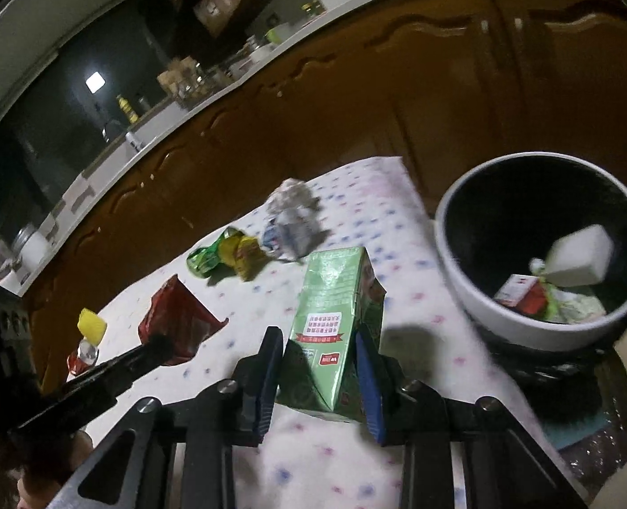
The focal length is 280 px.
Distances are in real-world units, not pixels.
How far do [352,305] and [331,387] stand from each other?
3.6cm

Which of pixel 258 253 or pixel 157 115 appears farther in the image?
pixel 157 115

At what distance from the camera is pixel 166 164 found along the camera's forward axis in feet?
4.076

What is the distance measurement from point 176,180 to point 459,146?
51.61 inches

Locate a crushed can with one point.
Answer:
(82,357)

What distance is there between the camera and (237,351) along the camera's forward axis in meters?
0.254

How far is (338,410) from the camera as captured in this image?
3.61 inches

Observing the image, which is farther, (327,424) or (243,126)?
(243,126)

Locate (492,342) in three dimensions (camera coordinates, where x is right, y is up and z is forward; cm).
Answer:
(12.1, -5.8, 14.9)

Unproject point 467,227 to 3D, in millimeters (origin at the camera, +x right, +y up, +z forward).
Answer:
(151, 27, 239)

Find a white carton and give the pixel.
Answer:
(579, 256)

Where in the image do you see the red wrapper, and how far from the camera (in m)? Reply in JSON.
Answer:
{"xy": [178, 326], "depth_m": 0.169}

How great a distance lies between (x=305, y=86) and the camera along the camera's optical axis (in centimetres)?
89.3

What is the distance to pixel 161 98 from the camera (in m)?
1.527

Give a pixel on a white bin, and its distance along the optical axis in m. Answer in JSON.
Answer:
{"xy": [457, 265], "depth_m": 0.173}

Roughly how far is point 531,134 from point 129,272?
1.776 m

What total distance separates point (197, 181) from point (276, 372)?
4.819 feet

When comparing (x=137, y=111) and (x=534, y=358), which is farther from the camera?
(x=137, y=111)

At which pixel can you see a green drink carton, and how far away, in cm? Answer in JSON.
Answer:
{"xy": [334, 310], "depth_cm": 11.7}

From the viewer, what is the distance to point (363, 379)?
0.090 m

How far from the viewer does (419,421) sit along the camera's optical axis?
0.059 m

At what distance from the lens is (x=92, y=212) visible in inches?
43.24
